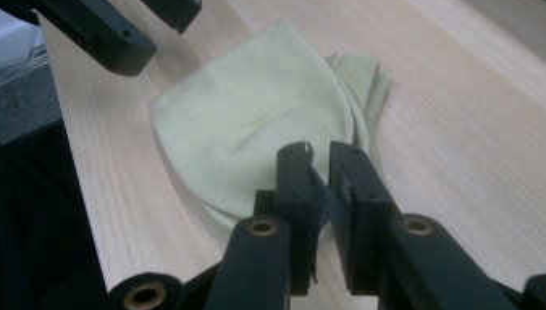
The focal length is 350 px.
Depth of the spot at (x=228, y=87) from the viewer (centimetres)? Format: JSON
Answer:
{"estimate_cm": 16.1}
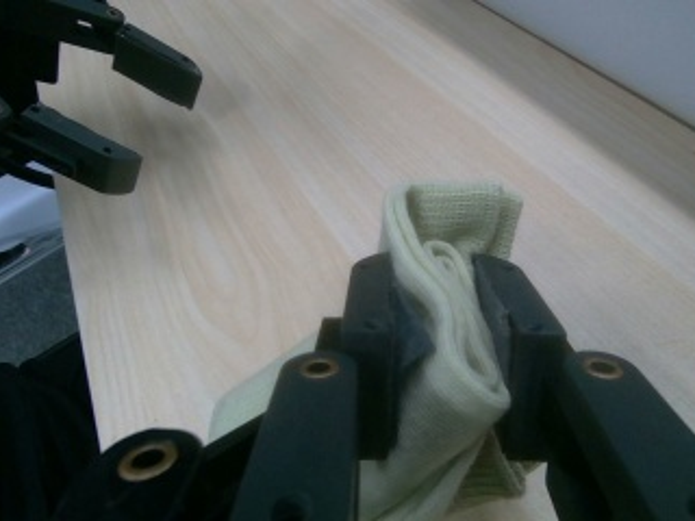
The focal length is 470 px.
Depth of the folded pale yellow-green cloth at (x=450, y=315) from the viewer (centimetres)? Format: JSON
Answer:
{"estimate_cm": 8.1}
